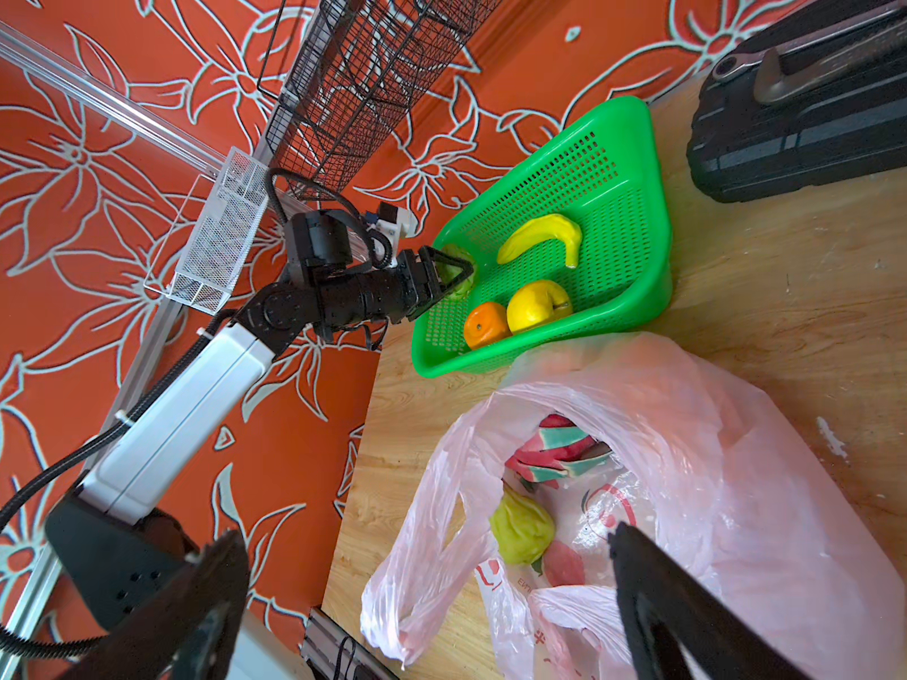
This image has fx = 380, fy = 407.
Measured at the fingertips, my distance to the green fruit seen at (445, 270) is 0.42 m.
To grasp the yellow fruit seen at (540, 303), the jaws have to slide right.
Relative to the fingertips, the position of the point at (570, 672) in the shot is lower.
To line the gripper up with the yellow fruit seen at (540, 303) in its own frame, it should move 0.13 m right and 0.09 m down.
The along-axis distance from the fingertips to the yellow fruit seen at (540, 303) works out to 0.35 m.
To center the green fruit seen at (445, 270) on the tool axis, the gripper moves 0.02 m right and 0.07 m down.
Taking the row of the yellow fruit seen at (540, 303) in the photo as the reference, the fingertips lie below it.
